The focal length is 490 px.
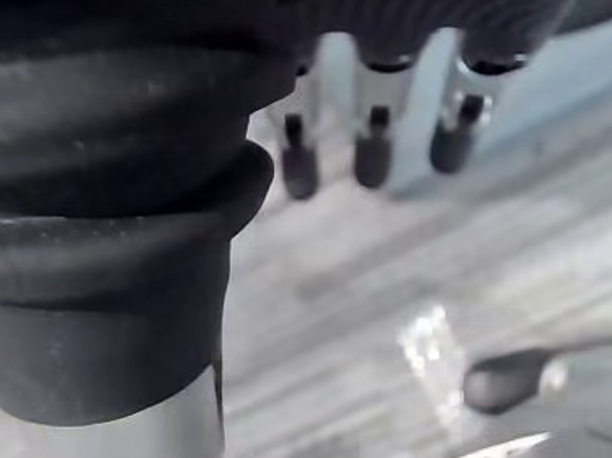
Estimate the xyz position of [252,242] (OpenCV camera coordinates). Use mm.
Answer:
(-70, 17, 644)

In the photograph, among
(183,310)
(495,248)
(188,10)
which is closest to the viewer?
(188,10)

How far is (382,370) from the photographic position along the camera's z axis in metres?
0.557

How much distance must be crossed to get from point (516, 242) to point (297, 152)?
16.88 inches

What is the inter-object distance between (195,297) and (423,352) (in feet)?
1.674

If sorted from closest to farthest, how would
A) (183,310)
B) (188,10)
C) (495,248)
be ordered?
(188,10), (183,310), (495,248)

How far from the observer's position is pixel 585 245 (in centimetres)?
49.0

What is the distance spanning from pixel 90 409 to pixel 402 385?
51.8cm

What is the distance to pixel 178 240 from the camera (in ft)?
0.202

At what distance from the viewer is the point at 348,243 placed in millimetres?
593

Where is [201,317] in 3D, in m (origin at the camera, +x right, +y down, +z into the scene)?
(-0.015, 0.013, 0.072)

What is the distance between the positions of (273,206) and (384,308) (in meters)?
0.196

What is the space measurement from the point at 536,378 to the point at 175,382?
493mm

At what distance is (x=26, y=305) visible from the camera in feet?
0.202

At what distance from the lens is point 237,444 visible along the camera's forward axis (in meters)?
0.612

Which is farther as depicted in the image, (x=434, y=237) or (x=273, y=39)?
(x=434, y=237)

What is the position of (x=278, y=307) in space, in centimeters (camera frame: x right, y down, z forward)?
(-3.5, 9.8, 61.7)

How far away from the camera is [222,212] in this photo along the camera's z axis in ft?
0.211

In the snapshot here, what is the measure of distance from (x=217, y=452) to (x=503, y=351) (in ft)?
1.586

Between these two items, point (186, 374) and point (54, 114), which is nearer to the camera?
point (54, 114)

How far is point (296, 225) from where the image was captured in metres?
0.625

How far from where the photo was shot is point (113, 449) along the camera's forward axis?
74mm

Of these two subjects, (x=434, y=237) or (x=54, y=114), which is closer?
(x=54, y=114)
